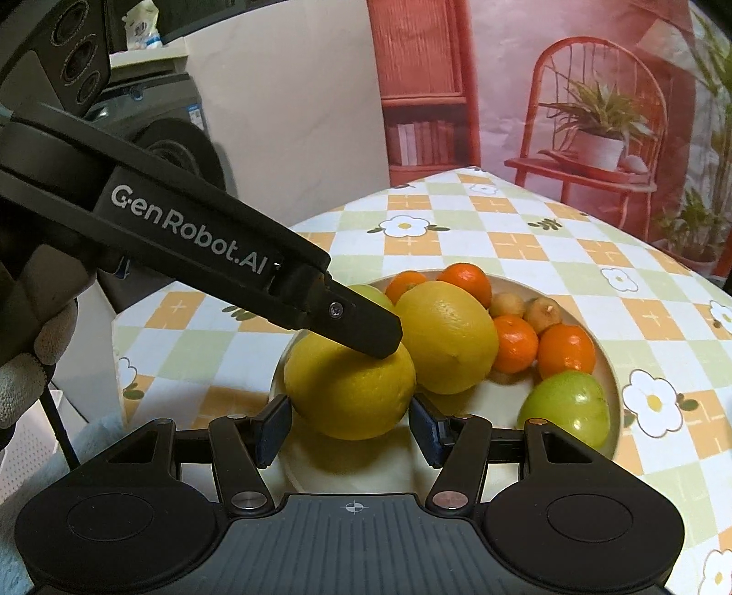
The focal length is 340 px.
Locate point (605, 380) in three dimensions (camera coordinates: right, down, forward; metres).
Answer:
(0.143, 0.034, 0.150)

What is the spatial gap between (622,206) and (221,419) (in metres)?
0.96

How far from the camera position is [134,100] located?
0.65m

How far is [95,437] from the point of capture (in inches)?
8.01

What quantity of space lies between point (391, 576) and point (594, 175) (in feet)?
2.96

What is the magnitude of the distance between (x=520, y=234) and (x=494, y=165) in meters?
0.45

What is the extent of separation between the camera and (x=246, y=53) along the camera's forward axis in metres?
0.81

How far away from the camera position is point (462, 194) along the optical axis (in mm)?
423

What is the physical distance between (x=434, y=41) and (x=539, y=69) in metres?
0.23

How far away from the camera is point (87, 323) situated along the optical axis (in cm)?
67.7

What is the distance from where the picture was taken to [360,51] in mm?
765

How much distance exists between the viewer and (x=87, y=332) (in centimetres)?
67.8

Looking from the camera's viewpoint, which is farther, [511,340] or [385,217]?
[385,217]

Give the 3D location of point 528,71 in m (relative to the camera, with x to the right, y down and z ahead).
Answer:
(0.376, -0.526, 0.505)

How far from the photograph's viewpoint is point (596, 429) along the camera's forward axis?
4.58 inches

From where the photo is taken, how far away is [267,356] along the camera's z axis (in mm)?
235

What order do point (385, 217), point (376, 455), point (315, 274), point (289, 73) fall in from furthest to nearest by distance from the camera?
point (289, 73) > point (385, 217) > point (376, 455) > point (315, 274)

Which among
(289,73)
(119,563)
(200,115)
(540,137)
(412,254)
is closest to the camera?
(119,563)

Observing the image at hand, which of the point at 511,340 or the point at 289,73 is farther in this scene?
the point at 289,73

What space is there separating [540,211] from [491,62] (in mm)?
425

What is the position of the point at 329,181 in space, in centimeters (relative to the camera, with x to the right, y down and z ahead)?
(-7.1, -46.0, 107.6)

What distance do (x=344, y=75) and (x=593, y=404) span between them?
3.435 feet
